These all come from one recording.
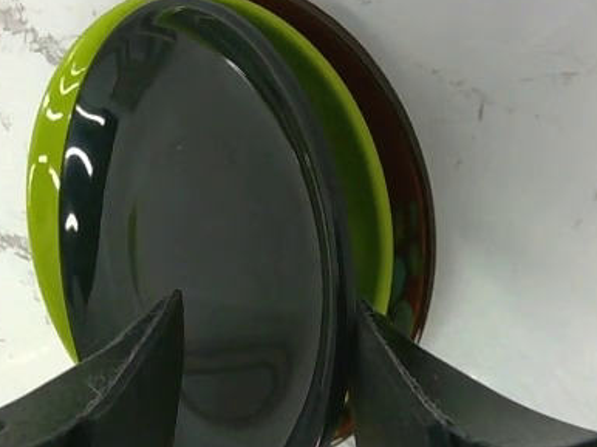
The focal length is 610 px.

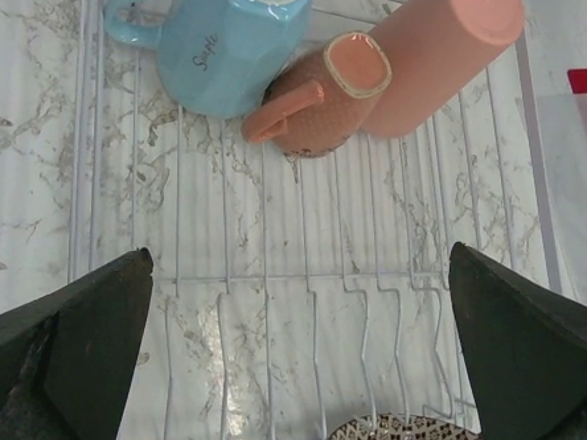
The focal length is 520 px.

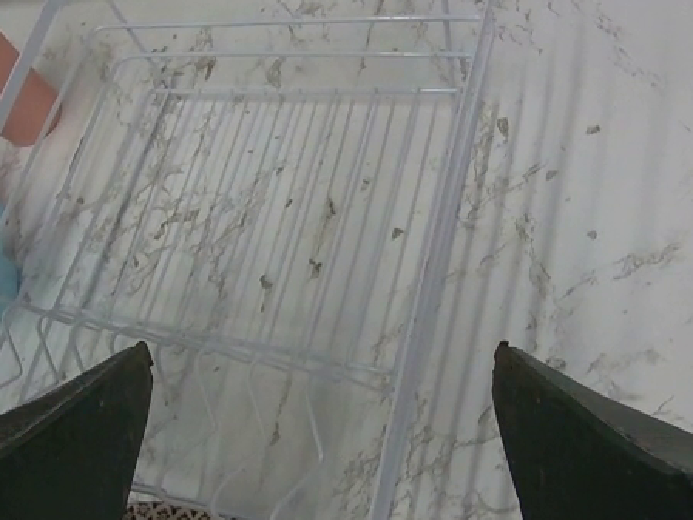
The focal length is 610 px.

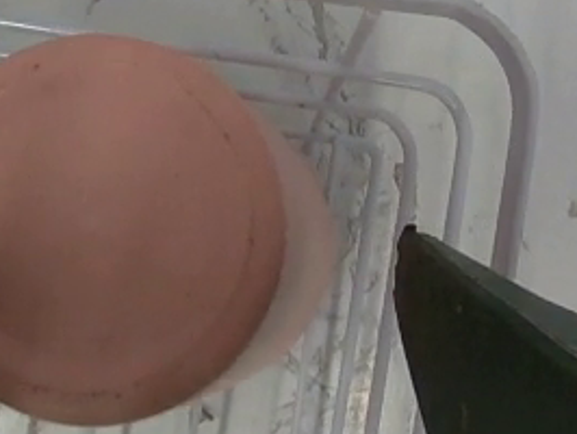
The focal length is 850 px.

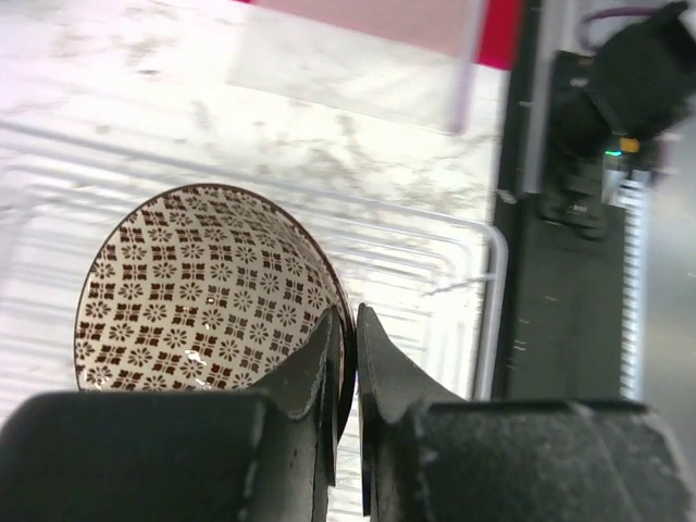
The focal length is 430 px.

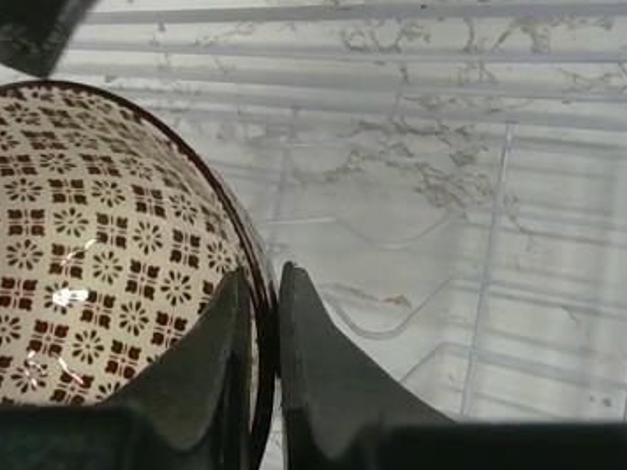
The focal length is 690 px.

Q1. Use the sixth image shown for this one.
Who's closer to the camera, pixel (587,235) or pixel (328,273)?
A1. Pixel (587,235).

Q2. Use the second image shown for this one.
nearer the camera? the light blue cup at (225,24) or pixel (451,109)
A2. The light blue cup at (225,24).

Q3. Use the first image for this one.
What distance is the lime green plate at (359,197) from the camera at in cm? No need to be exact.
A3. 15 cm.

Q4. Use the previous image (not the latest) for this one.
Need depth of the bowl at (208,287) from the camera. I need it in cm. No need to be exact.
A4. 19 cm.

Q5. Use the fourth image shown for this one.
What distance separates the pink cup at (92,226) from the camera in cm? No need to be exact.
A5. 13 cm.

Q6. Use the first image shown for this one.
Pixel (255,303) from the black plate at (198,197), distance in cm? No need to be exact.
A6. 4 cm.

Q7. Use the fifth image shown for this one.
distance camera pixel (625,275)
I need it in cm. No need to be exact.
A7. 42 cm.

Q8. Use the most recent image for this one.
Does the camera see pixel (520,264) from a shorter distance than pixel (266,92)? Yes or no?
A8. Yes.

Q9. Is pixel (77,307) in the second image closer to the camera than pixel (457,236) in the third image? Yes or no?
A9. Yes.

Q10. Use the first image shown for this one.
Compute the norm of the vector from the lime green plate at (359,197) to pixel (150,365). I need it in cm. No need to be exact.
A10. 7 cm.

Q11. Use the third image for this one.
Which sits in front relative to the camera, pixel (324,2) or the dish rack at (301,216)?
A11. The dish rack at (301,216).

